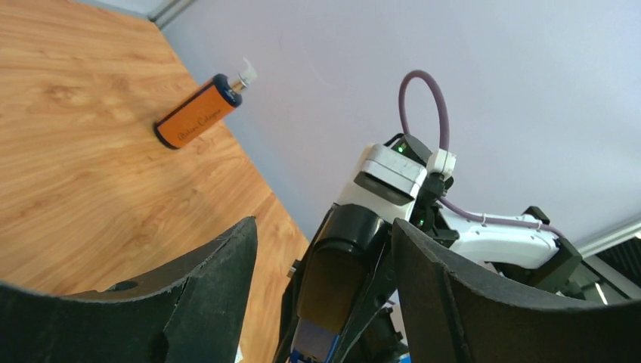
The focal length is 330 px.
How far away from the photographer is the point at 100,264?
1.047ft

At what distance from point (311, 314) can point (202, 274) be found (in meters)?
0.105

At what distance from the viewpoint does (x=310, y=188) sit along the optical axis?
33.16 inches

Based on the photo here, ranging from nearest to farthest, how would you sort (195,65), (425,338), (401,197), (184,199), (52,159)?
1. (425,338)
2. (401,197)
3. (52,159)
4. (184,199)
5. (195,65)

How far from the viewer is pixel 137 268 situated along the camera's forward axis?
353mm

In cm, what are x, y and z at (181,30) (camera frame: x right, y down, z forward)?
(-33.4, -35.6, 74.8)

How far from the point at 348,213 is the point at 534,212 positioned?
43.1 cm

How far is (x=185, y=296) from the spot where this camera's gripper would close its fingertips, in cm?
8.4

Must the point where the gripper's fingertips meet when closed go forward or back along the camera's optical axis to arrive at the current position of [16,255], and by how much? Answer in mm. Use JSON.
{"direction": "forward", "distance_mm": 112}

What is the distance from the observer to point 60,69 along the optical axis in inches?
15.79

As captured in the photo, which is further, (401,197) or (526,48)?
(526,48)

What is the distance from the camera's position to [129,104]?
48.3cm

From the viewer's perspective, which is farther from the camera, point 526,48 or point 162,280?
point 526,48

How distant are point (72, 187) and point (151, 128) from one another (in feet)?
0.617

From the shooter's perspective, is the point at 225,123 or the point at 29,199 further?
the point at 225,123

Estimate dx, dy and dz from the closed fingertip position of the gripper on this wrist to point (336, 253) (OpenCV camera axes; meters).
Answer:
(0.006, 0.015, 0.003)

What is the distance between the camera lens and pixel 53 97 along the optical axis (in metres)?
0.371

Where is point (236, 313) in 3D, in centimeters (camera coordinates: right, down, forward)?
(-3.1, 4.5, 11.4)

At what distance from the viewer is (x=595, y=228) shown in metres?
0.808

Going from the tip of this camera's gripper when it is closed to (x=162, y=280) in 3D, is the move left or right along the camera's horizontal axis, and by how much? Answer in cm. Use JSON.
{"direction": "left", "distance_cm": 3.7}

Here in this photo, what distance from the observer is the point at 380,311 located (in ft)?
1.913

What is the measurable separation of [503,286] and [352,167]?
73.4 centimetres

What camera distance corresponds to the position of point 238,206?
2.011 ft

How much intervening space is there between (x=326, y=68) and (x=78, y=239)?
1.946 feet

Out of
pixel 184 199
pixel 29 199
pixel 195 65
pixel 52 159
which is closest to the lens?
pixel 29 199

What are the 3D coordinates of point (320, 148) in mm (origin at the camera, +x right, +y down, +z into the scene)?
(-14, -89, 809)

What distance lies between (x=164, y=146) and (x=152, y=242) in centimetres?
17.8
